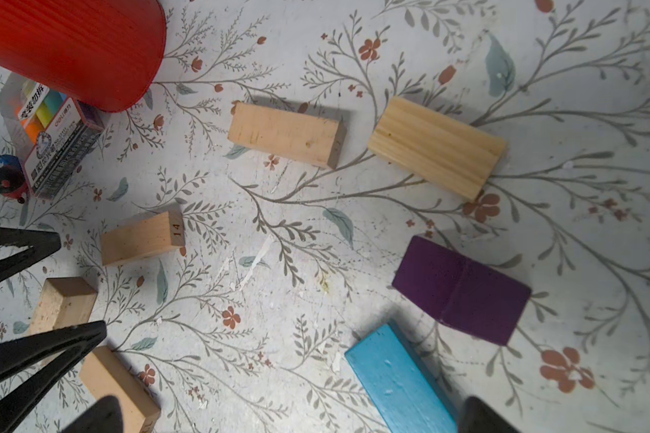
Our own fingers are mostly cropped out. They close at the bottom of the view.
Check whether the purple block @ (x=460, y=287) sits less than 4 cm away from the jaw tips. nope
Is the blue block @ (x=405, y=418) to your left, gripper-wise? nope
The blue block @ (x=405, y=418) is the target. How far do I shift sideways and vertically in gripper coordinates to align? right: 5.7 cm; down: 6.6 cm
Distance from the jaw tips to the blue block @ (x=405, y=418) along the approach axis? about 4.5 cm
